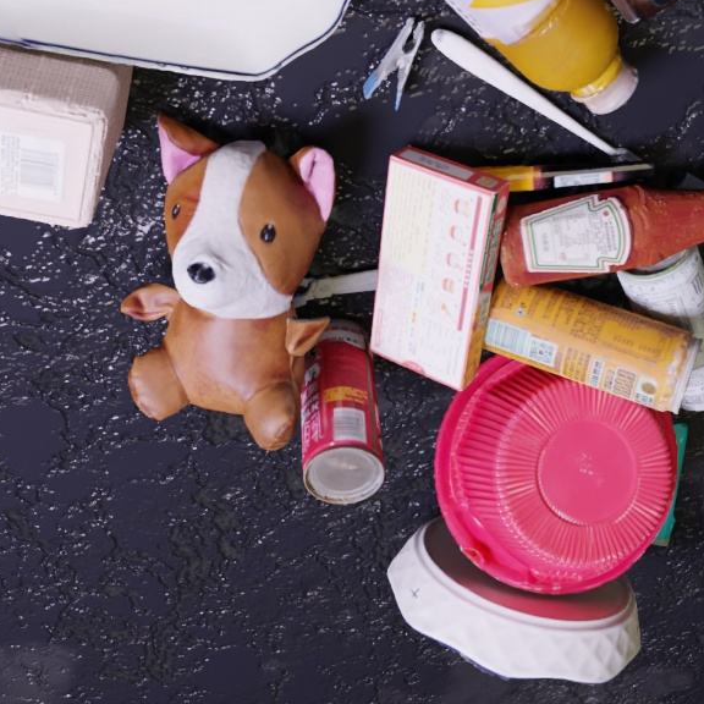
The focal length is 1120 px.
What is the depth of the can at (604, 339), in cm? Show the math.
Endpoints: (489, 311), (690, 378)
Real span ≈ 14.6 cm
Span in pixels = √((690 - 489)² + (378 - 311)²) = 212 px
Distance = focal length · real span / span in pixels = 1120 · 14.6 / 212 = 77.1 cm
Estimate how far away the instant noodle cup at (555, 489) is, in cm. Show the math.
Endpoints: (436, 439), (667, 518)
Real span ≈ 17.7 cm
Span in pixels = √((667 - 436)² + (518 - 439)²) = 244 px
Distance = focal length · real span / span in pixels = 1120 · 17.7 / 244 = 81.2 cm
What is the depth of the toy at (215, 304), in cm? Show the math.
Endpoints: (317, 146), (259, 447)
Real span ≈ 19.3 cm
Span in pixels = √((317 - 259)² + (447 - 146)²) = 307 px
Distance = focal length · real span / span in pixels = 1120 · 19.3 / 307 = 70.4 cm
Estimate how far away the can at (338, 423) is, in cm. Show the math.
Endpoints: (331, 319), (346, 504)
Real span ≈ 12.8 cm
Span in pixels = √((346 - 331)² + (504 - 319)²) = 186 px
Distance = focal length · real span / span in pixels = 1120 · 12.8 / 186 = 77.1 cm
